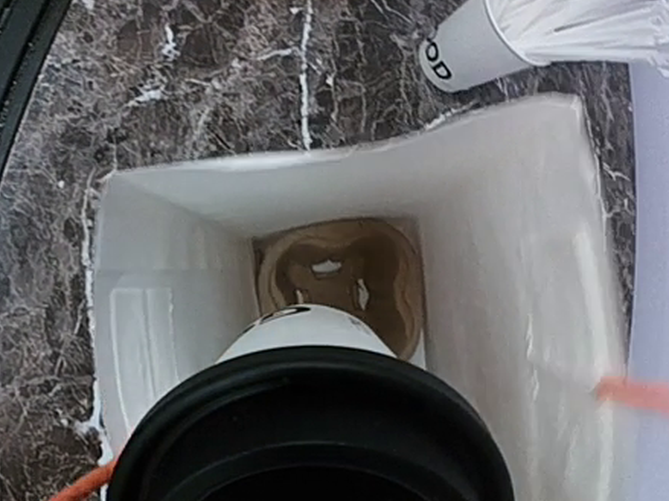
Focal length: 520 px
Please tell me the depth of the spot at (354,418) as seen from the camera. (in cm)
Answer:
Somewhere near 8 cm.
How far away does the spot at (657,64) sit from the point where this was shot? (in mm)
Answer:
Close to 315 mm.
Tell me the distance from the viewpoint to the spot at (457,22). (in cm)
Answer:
The spot at (457,22) sits about 42 cm away.
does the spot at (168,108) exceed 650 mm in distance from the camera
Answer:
No
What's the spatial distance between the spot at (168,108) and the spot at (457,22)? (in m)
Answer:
~0.25 m
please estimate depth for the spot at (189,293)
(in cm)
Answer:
Around 35 cm.
